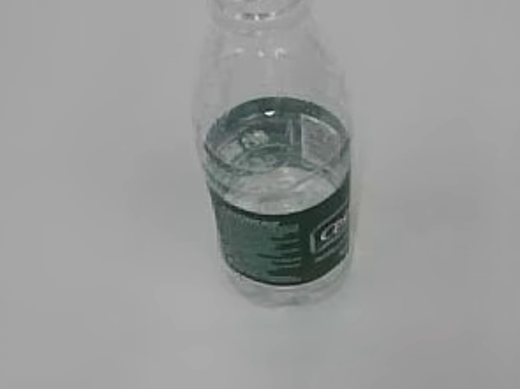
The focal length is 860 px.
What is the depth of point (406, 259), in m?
0.408
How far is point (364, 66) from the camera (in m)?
0.472
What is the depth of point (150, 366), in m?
0.378
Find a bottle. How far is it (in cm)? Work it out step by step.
Pixel: (268, 101)
Endpoints: (194, 125), (346, 104)
Size in the image = sqrt((346 - 194)^2 + (125 - 104)^2) = 153 px
Real size: about 5.6 cm
Depth = focal length * real size / size in the image = 860 * 5.6 / 153 = 31.5 cm
